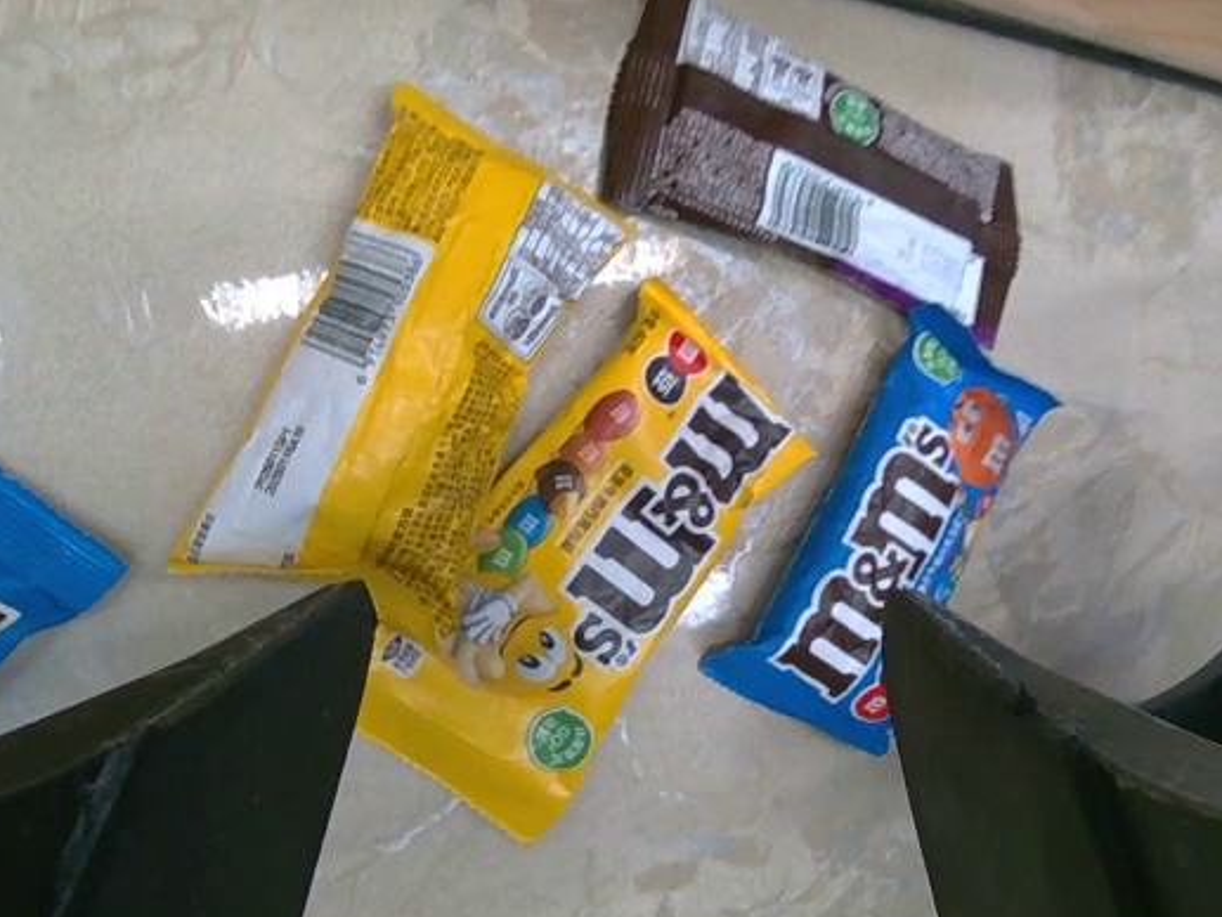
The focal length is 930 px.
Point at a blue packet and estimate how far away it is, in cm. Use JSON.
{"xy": [946, 426], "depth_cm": 26.8}
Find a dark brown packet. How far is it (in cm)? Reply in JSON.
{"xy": [693, 138], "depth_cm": 23.8}
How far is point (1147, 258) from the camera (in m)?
0.335
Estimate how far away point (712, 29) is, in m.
0.242
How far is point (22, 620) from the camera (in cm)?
17.9
